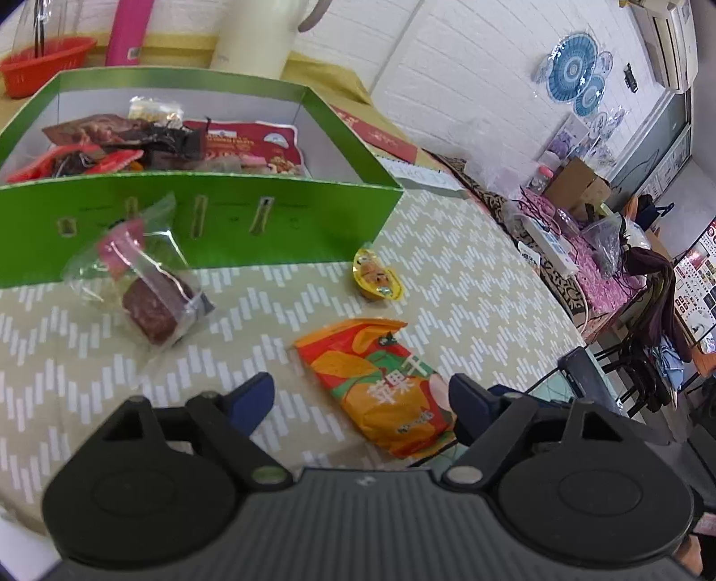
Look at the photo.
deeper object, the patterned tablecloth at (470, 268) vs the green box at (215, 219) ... the patterned tablecloth
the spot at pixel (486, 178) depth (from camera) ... 79 centimetres
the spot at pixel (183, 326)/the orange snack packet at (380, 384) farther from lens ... the orange snack packet at (380, 384)
